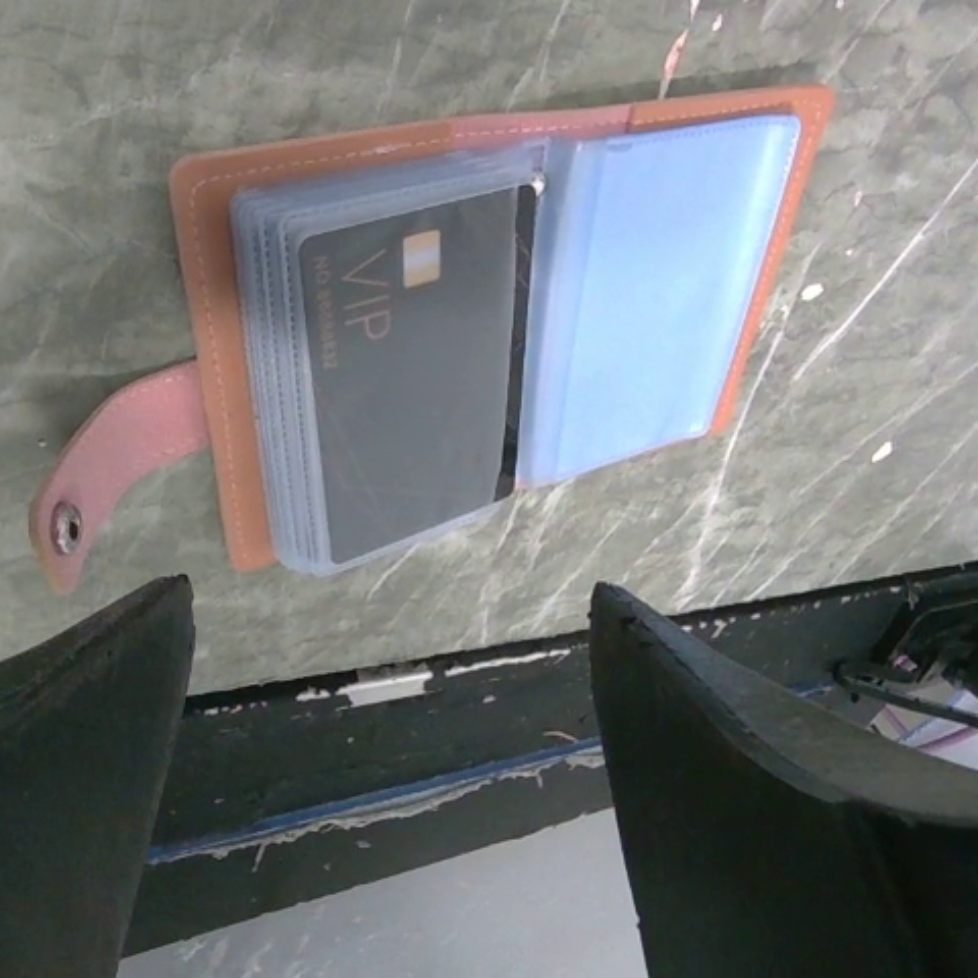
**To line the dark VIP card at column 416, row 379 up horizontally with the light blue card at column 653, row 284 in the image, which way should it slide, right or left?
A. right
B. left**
A

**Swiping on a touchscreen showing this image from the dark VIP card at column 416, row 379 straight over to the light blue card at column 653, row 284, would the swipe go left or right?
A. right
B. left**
A

